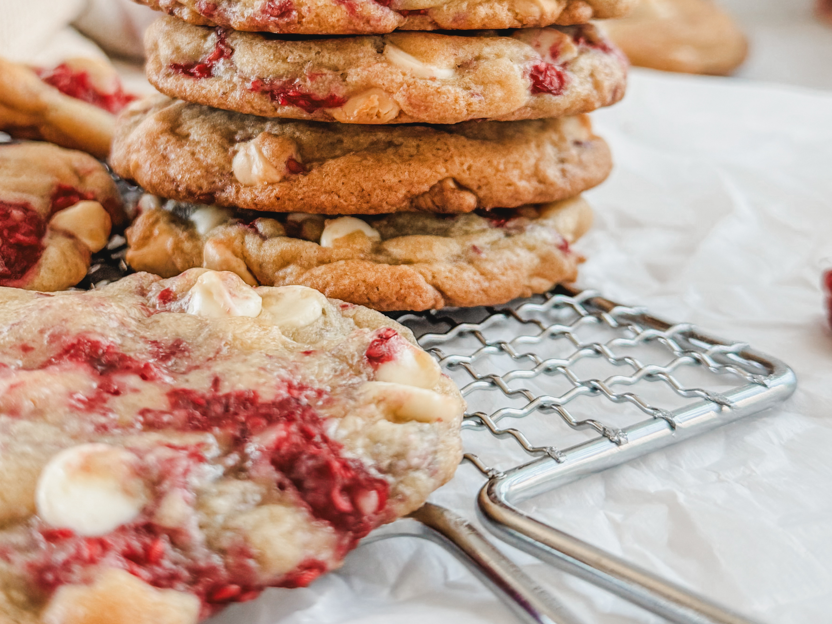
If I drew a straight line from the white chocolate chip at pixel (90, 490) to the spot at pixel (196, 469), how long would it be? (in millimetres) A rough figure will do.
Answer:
15
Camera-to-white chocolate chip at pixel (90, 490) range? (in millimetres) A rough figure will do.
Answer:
203
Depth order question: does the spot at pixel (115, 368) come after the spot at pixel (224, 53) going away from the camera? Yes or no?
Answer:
no
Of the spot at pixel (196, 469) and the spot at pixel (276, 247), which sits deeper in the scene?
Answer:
spot at pixel (276, 247)
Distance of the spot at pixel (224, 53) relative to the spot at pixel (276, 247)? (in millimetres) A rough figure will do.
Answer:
37
